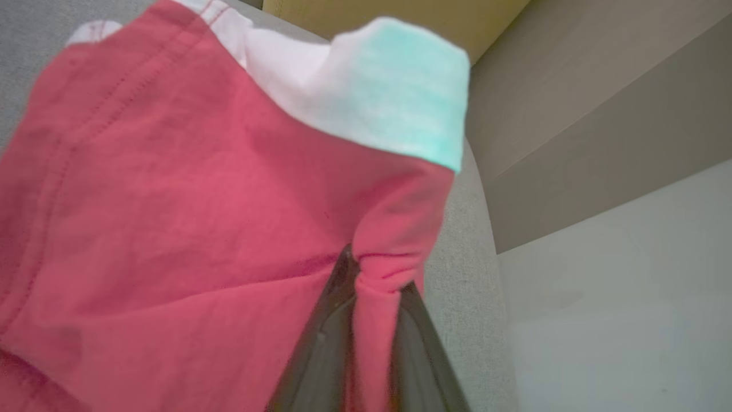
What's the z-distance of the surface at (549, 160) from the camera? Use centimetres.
33.0
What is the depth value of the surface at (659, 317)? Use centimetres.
37.7
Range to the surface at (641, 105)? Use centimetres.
25.7
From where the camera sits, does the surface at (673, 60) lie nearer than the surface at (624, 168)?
Yes.
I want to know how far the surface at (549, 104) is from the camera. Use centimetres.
32.6
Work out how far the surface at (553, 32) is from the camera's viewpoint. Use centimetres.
33.2
